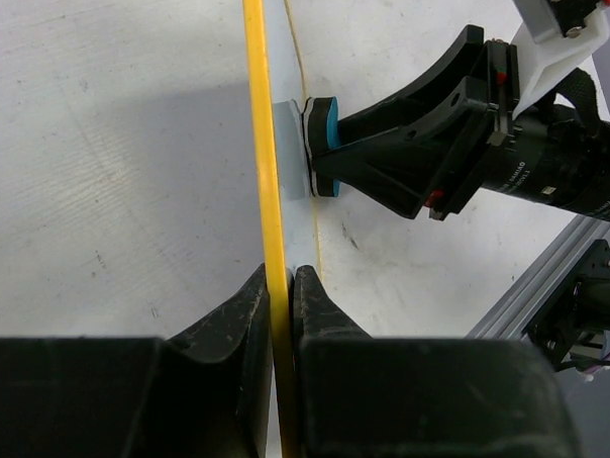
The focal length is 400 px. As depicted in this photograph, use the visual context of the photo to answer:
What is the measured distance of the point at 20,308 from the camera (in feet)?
0.741

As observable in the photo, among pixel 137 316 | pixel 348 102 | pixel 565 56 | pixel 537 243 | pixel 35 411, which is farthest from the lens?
pixel 537 243

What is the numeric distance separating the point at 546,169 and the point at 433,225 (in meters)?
0.173

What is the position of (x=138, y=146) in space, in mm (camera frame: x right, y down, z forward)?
(-110, -55, 260)

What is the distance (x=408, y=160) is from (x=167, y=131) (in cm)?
16.1

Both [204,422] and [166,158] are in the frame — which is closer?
[204,422]

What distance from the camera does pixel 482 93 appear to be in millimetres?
190

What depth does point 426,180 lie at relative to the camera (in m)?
0.240

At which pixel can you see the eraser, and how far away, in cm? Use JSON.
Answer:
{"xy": [324, 145], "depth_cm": 26.1}

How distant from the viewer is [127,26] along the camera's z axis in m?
0.258

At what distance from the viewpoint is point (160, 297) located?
0.264 m

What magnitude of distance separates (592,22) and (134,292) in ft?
0.920

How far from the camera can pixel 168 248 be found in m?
0.267

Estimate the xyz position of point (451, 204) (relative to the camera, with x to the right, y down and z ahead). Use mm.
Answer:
(91, -15, 246)

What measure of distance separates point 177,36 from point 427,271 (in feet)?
0.964

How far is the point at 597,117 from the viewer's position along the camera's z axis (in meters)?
0.211

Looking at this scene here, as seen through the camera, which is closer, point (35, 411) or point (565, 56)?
point (35, 411)

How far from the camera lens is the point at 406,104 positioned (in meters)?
0.253
